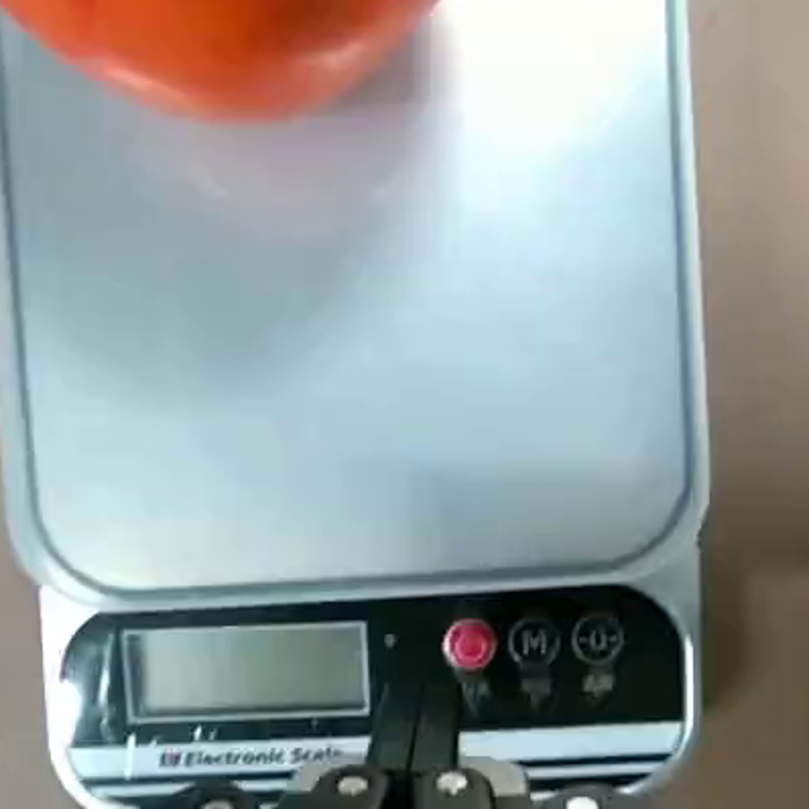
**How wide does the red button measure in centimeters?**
1.2 centimetres

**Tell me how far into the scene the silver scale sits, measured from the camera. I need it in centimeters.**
16.5 centimetres

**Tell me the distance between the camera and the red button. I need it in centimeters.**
18.3 centimetres

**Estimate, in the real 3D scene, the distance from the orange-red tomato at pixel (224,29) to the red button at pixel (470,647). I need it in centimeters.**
13.1 centimetres

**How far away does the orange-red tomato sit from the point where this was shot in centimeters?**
10.8 centimetres

